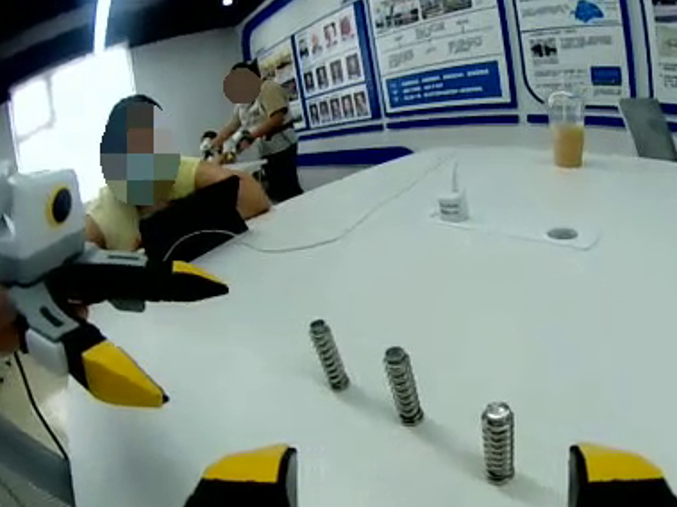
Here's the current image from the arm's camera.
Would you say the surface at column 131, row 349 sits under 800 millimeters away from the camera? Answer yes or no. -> yes
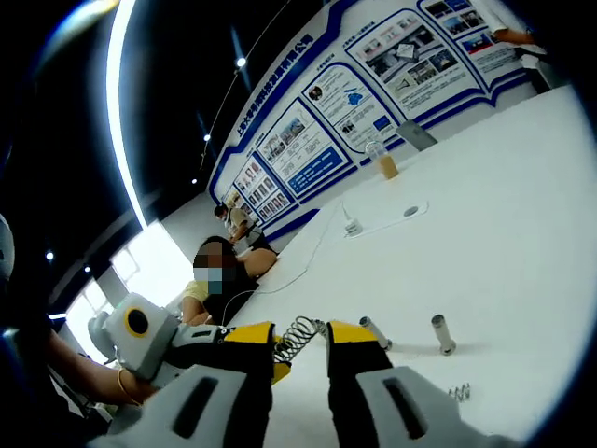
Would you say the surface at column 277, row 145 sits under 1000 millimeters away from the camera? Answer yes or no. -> no
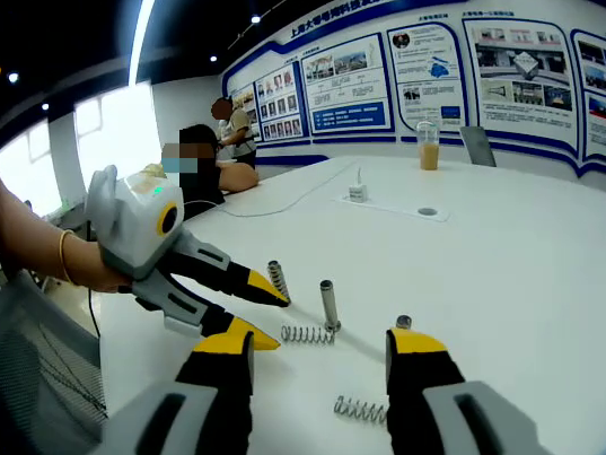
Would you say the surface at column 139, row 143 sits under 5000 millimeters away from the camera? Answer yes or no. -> yes
